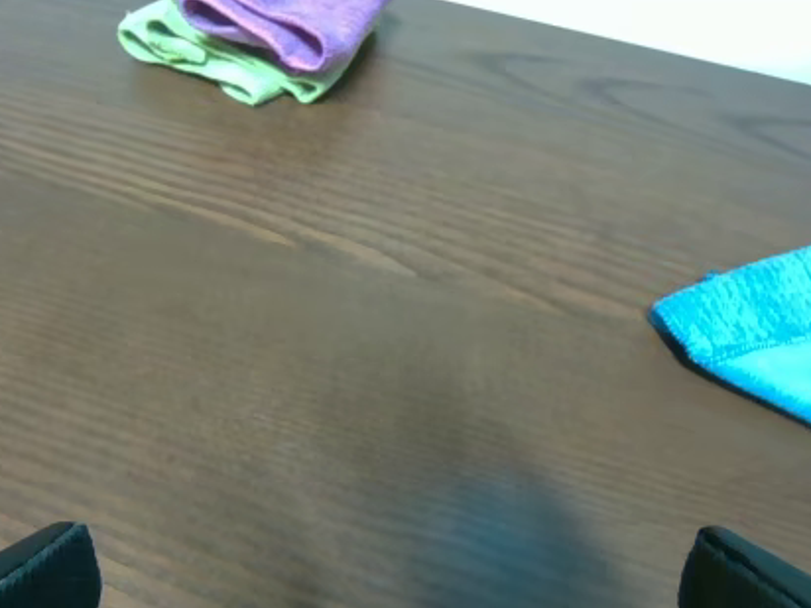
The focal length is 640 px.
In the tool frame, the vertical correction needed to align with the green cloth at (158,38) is 0.063 metres up.
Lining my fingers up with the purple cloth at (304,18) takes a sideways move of 0.047 metres left.
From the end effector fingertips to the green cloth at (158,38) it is 0.395 metres.
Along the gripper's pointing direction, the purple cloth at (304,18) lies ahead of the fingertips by 0.344 metres.
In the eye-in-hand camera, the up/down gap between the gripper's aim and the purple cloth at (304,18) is 0.074 metres up.
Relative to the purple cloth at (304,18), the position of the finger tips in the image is lower.
